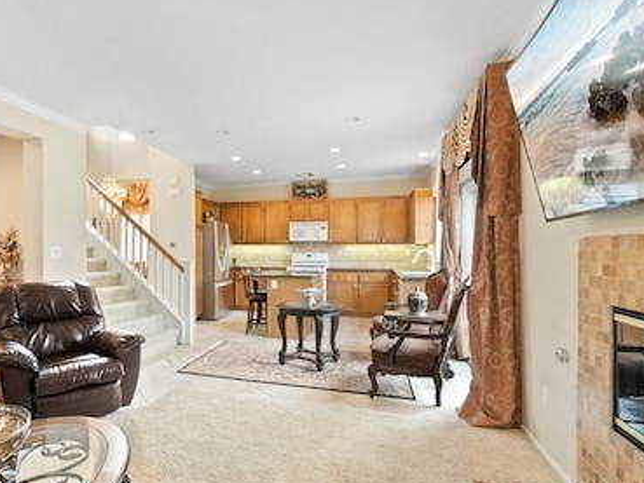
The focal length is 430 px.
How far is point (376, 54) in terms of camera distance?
3367 mm

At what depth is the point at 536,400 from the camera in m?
3.00

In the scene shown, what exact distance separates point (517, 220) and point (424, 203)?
3950 millimetres

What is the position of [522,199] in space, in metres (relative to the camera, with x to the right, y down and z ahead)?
(1.26, -0.25, 3.25)

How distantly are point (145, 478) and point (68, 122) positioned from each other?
12.8ft

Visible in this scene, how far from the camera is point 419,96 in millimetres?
4343

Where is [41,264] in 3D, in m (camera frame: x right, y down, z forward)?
(-2.95, 0.23, 3.95)

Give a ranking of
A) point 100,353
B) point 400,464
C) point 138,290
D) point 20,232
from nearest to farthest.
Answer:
1. point 400,464
2. point 100,353
3. point 20,232
4. point 138,290

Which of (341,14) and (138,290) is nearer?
(341,14)

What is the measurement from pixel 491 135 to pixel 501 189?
0.39m

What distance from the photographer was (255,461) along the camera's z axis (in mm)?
2418

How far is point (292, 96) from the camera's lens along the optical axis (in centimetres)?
408

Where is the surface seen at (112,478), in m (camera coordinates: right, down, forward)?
(-0.70, 0.80, 1.25)

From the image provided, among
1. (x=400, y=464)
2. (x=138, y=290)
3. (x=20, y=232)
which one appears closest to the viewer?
(x=400, y=464)

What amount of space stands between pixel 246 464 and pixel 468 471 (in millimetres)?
1258

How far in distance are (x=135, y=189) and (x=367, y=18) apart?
23.3ft

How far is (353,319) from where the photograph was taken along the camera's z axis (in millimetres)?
7942

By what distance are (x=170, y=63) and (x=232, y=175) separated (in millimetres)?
4775

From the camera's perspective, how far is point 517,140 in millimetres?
3296

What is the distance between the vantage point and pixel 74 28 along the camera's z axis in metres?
2.57

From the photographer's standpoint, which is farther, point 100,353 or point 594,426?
point 100,353

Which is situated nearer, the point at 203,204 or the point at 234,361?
the point at 234,361

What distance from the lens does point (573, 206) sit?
2.26m
